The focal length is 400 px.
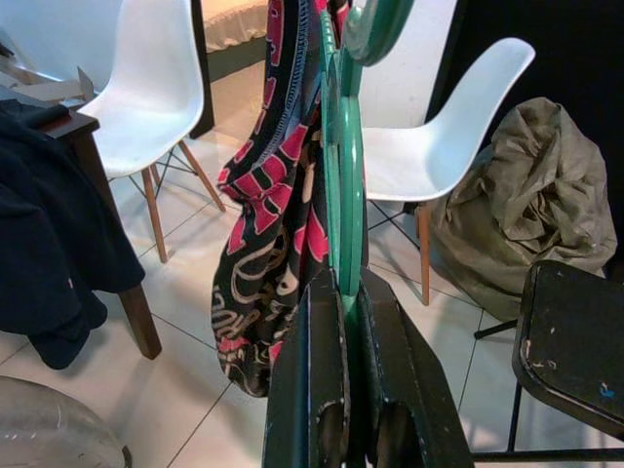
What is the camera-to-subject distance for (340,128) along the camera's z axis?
82mm

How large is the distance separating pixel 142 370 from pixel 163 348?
0.075 metres

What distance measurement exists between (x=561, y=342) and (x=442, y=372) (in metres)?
0.799

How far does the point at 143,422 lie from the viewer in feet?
3.029

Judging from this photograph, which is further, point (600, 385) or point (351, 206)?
point (600, 385)

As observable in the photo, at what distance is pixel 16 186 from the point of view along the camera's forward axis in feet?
1.752

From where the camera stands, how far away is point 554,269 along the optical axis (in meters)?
0.847

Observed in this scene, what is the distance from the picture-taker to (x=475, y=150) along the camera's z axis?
0.886m

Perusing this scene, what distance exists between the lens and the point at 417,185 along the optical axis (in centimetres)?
103.2

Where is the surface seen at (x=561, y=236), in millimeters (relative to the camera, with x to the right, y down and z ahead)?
(639, 25, 980)

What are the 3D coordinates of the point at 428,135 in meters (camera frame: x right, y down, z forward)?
(0.361, -0.273, 1.169)

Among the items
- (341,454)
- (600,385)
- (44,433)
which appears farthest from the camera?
(600,385)

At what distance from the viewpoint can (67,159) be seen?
65.0 centimetres

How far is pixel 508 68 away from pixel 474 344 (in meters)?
0.713

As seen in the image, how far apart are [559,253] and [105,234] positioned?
104.7 cm

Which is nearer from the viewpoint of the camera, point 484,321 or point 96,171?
point 96,171

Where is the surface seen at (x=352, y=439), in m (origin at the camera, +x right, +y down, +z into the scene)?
(0.008, 0.038, 0.069)

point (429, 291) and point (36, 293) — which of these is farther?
point (429, 291)

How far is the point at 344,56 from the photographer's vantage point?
78 millimetres

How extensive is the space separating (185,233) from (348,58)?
4.565 ft

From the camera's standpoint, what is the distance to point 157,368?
1027 mm

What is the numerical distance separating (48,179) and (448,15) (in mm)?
1076

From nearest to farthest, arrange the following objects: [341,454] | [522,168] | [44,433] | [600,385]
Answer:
[341,454]
[44,433]
[600,385]
[522,168]
